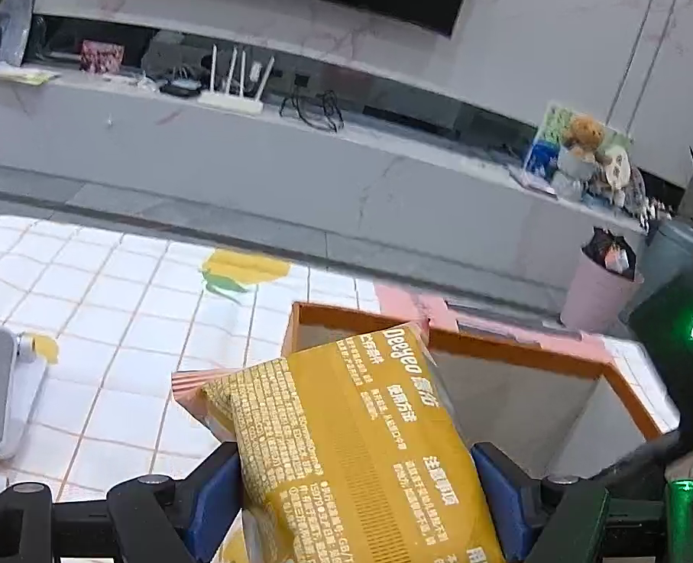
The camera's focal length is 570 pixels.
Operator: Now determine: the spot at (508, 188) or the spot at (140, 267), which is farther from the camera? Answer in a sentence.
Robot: The farther one is the spot at (508, 188).
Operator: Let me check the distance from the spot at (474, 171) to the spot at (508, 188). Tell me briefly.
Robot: Around 0.4 feet, point to point.
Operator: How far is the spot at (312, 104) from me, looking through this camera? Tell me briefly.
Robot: About 6.0 feet from the camera.
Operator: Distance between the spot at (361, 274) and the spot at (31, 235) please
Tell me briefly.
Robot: ~3.7 feet
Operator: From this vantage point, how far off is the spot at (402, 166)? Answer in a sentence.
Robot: Its depth is about 5.5 feet.
